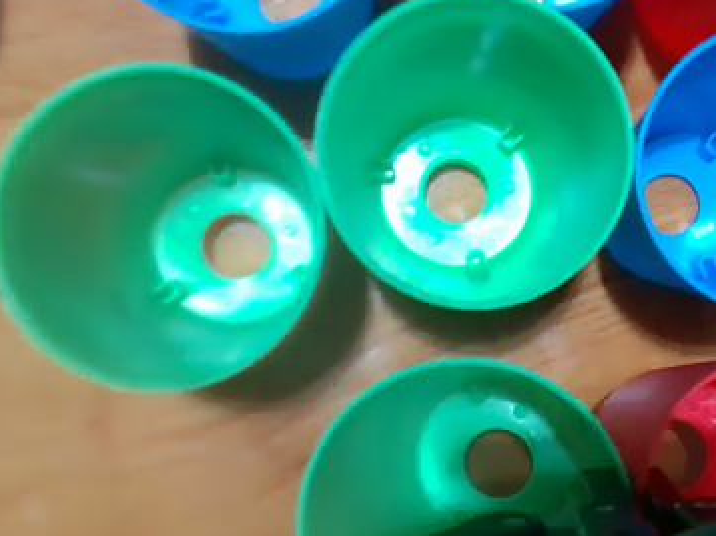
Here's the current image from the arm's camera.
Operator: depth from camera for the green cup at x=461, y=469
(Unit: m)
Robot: 0.28 m
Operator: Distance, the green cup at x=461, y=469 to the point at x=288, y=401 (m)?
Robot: 0.07 m
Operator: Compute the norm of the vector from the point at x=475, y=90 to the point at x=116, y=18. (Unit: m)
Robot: 0.13 m
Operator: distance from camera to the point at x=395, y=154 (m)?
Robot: 0.31 m
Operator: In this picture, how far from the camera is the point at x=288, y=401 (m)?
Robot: 0.32 m
